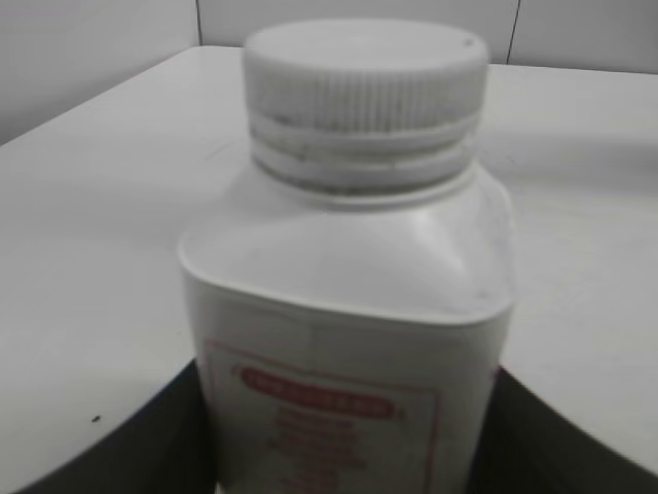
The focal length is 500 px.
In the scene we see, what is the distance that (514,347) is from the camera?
0.697 ft

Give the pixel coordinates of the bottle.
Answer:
(355, 340)

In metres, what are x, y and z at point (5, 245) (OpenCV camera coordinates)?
(-0.167, 0.006, 0.261)

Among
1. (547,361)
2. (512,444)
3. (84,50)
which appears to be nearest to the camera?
(512,444)

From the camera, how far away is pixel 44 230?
0.907ft

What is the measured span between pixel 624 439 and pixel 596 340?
0.167 ft

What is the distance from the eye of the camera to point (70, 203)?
301 mm

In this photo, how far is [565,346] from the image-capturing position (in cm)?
21.7

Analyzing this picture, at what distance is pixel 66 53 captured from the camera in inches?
18.10

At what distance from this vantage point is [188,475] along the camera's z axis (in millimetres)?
74

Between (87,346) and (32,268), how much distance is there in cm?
6.6

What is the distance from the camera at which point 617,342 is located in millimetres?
222

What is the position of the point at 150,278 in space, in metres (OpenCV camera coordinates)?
(-0.090, 0.022, 0.250)

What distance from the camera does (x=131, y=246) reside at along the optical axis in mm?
271

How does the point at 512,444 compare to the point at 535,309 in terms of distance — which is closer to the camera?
the point at 512,444

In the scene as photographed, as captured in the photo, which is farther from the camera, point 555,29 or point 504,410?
point 555,29

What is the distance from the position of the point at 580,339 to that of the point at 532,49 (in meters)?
0.502

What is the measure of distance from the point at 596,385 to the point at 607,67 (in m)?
0.539
